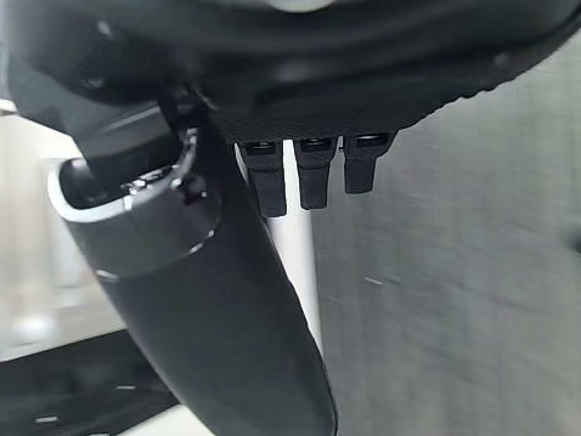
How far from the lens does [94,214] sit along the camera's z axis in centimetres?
5.3

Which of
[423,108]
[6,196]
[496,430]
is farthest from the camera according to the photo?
[496,430]

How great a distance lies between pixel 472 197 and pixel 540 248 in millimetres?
116

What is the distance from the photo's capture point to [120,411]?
0.456 meters

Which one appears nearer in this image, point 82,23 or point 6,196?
point 82,23

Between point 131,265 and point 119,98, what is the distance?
0.025 m

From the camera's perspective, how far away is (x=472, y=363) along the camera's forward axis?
0.615m

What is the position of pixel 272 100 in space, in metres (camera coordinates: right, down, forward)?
(-0.003, -0.019, 0.059)

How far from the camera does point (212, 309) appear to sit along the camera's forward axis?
0.209 feet

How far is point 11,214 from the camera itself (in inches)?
15.38

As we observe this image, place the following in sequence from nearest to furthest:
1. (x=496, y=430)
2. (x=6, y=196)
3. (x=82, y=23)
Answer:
(x=82, y=23), (x=6, y=196), (x=496, y=430)

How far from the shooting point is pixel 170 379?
7.0cm

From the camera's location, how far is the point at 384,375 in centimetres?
71.3

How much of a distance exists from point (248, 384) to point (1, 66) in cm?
50.8

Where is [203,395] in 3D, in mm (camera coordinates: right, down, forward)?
(-18, 37, 73)

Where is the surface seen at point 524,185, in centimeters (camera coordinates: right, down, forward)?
(33.6, -4.6, 56.1)

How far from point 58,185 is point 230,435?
0.065 meters

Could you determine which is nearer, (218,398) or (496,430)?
(218,398)

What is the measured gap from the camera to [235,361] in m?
0.070

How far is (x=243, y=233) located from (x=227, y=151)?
15 millimetres

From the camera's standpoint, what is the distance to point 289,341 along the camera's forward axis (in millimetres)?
74

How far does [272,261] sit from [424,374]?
0.695m
